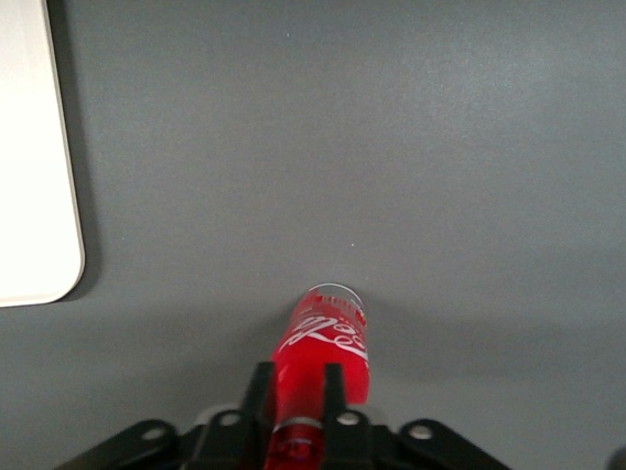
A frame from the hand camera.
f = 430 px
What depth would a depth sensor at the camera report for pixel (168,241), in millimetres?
314mm

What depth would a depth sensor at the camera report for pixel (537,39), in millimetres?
294mm

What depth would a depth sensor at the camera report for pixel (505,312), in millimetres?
310mm

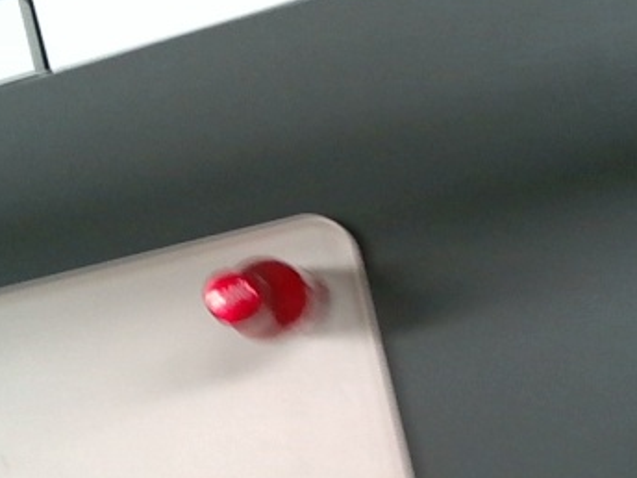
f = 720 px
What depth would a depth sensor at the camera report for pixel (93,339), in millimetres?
562mm

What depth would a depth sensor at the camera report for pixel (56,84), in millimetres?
591mm

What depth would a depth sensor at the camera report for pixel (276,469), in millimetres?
529mm

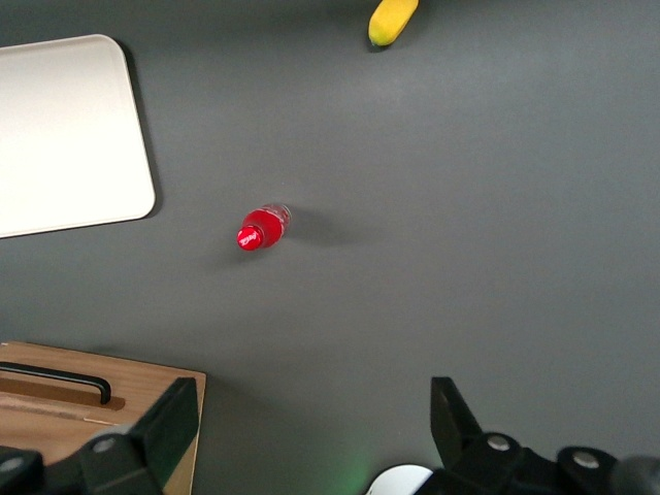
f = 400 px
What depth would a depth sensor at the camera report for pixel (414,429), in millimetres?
688mm

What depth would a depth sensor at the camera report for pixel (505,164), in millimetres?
608mm

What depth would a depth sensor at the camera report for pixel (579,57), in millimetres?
581mm

